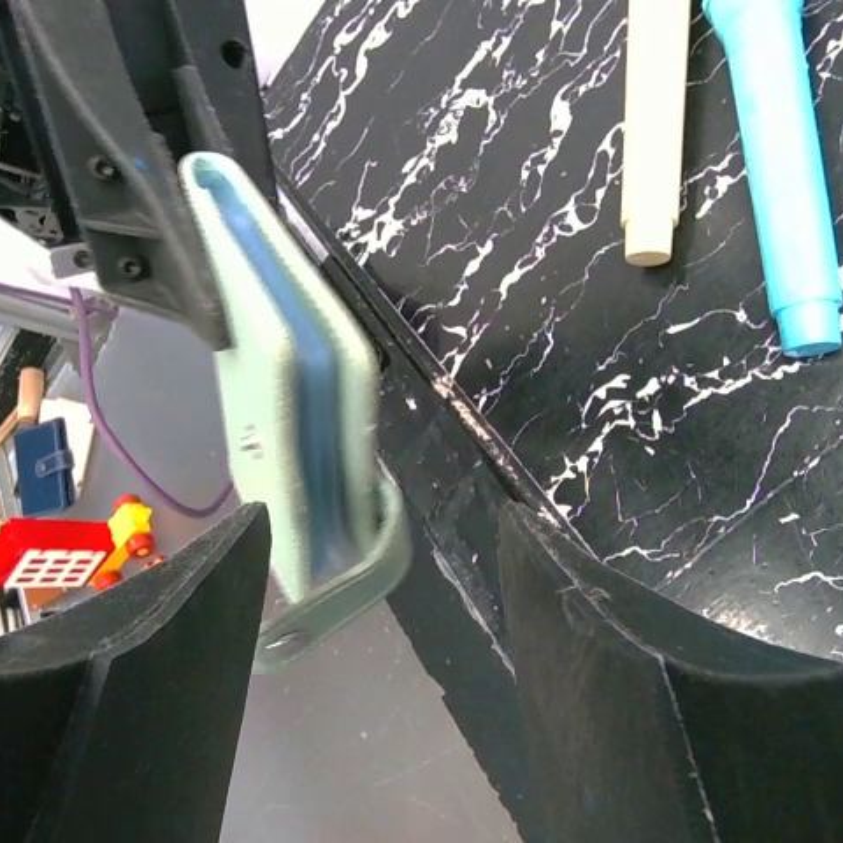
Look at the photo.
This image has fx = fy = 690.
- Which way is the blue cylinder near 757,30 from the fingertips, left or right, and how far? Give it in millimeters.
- Right by 190 mm
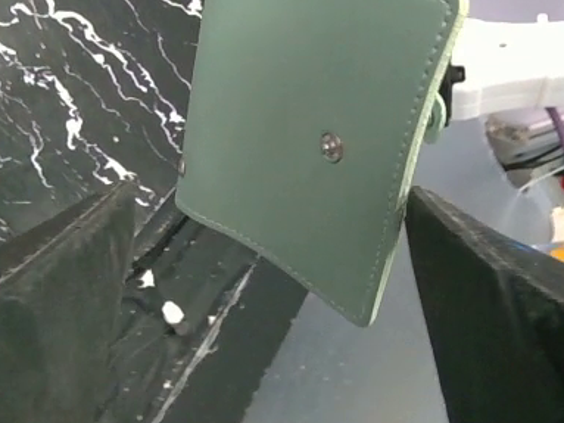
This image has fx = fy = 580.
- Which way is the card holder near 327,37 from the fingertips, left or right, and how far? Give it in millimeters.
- Right by 15 mm
